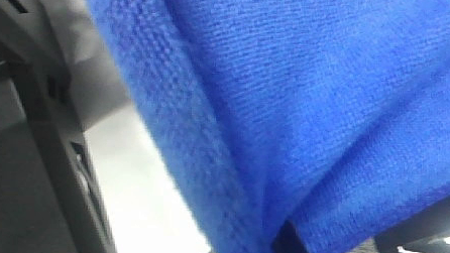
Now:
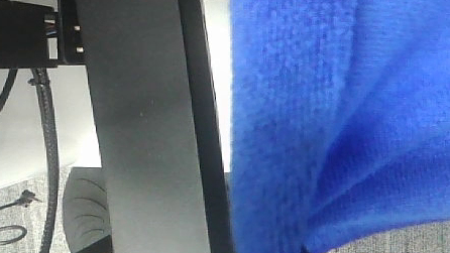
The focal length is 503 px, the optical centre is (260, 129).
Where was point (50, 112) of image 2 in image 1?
out of view
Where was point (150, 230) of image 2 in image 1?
out of view
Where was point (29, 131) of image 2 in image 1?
out of view
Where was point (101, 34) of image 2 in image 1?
out of view
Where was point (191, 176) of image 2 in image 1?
out of view
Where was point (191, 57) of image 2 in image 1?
[56, 181]
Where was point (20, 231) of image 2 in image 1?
out of view
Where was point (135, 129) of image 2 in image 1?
out of view
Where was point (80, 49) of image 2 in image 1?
out of view
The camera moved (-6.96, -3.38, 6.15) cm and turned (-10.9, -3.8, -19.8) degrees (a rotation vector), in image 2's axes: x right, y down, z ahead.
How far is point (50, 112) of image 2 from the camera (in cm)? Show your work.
Match in image 1: out of view, so can't triangulate
Estimated depth ≈ 36.3 cm
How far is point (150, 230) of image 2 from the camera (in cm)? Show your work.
Match in image 1: out of view, so can't triangulate
Estimated depth ≈ 27.0 cm
